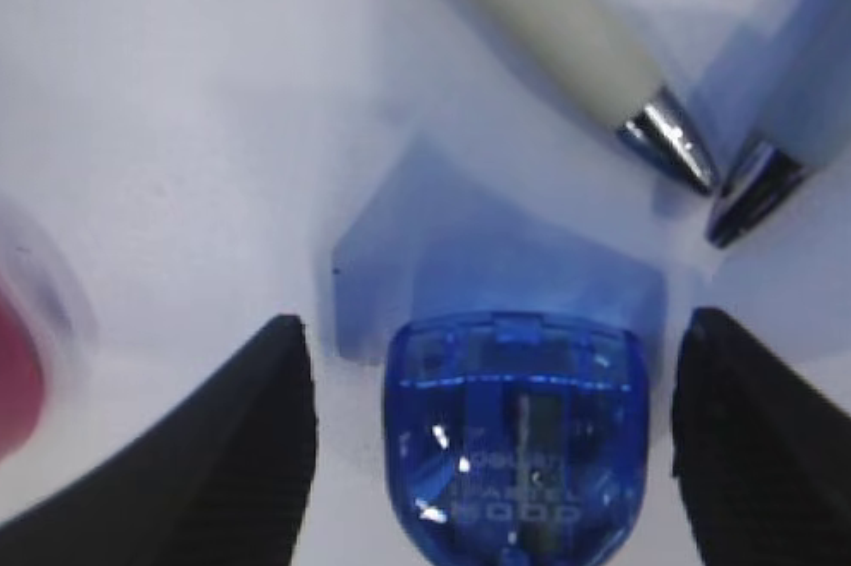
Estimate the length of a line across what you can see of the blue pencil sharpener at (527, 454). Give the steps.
Real size ≈ 3.6 cm
Opposite edges: (385, 454), (645, 454)
Size in pixels = 645 - 385 = 260 px
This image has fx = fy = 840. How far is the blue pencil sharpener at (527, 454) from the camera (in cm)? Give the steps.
Depth = focal length · real size / size in pixels = 840 · 3.6 / 260 = 11.6 cm
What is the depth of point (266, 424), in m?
0.10
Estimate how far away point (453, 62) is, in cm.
11.4
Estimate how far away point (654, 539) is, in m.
0.14
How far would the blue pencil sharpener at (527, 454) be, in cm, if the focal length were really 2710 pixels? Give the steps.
Depth = focal length · real size / size in pixels = 2710 · 3.6 / 260 = 37.5 cm
